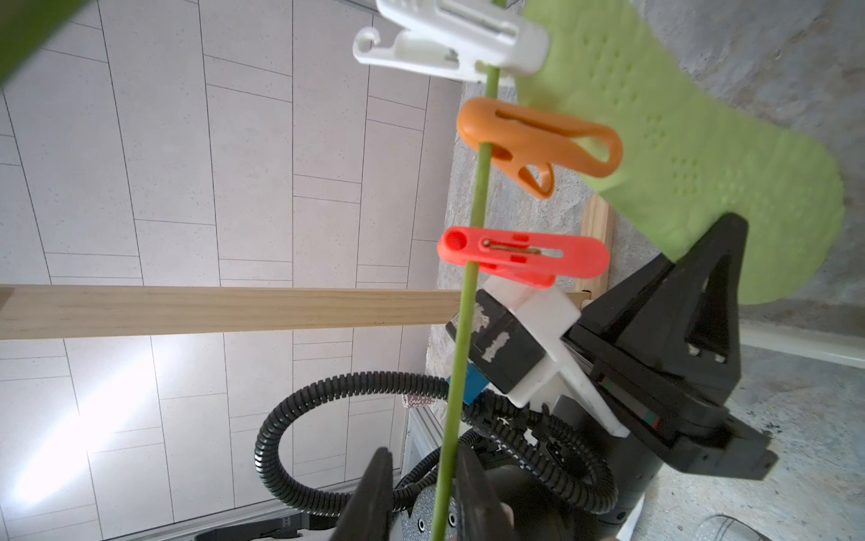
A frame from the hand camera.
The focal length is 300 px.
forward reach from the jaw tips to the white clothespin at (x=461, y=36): 5.1cm
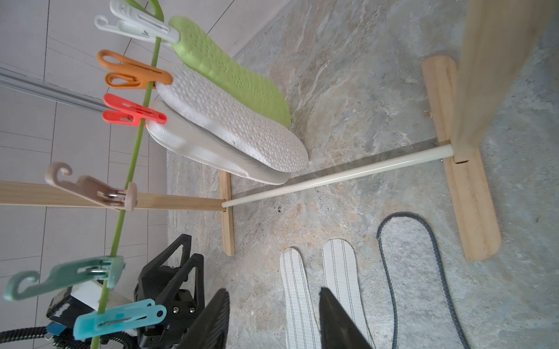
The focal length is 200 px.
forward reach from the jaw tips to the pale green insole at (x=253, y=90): 26.0cm
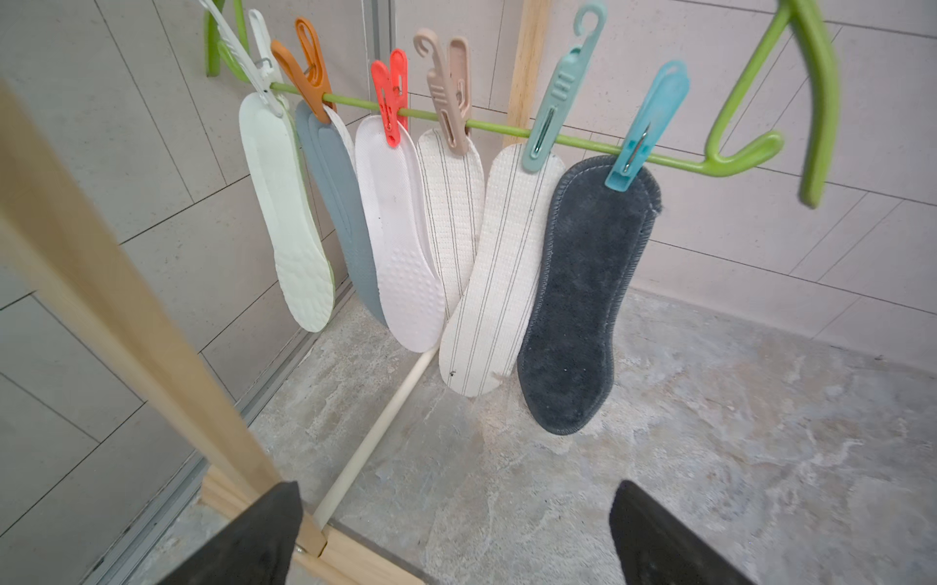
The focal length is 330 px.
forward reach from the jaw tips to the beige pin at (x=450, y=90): 14.0cm
